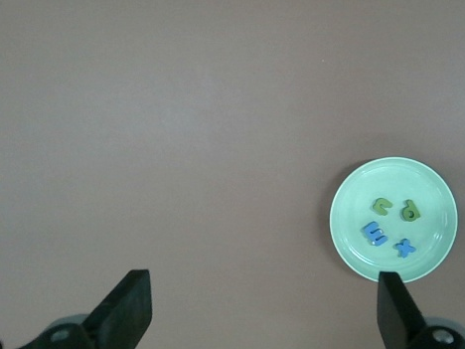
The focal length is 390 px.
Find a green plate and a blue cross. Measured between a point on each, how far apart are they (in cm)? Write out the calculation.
Green plate: pixel (398, 180), depth ≈ 61.8 cm
Blue cross: pixel (402, 247), depth ≈ 61.6 cm
Difference in the image plane ≈ 10.7 cm
Depth difference = 61.8 − 61.6 = 0.2 cm
Distance = √(difference in the image plane² + depth difference²) = √(10.7² + 0.2²) = 10.7 cm
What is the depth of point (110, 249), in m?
0.635
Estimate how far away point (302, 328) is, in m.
0.632
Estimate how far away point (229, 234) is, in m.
0.631
